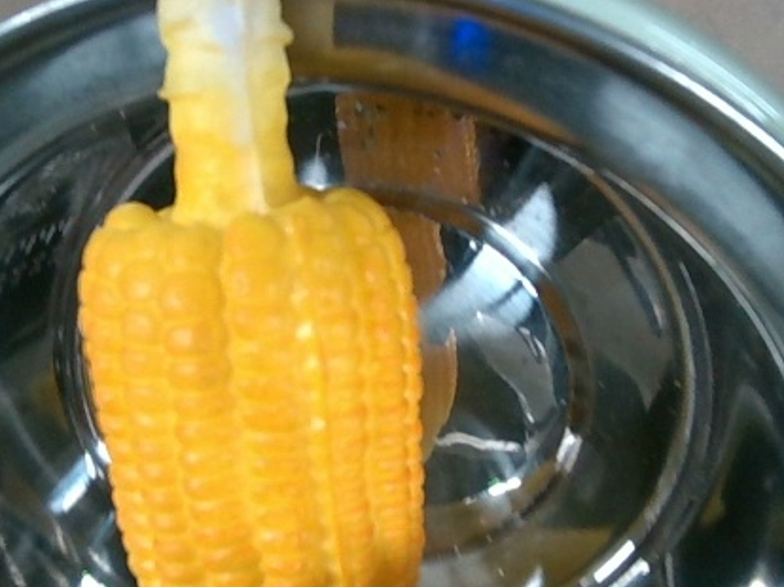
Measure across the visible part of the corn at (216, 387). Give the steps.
True span ≈ 4.9 cm
Endpoints: (95, 405), (420, 359)
Apparent span = sqrt((420 - 95)^2 + (405 - 359)^2) = 328 px
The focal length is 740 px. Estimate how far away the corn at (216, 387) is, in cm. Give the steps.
Distance from the camera = focal length * true span / apparent span = 740 * 4.9 / 328 = 11.1 cm
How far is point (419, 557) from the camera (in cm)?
12.3
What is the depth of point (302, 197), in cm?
11.1
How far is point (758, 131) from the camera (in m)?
0.107
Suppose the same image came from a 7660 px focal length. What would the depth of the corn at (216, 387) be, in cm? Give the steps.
Distance from the camera = focal length * true span / apparent span = 7660 * 4.9 / 328 = 114.4 cm
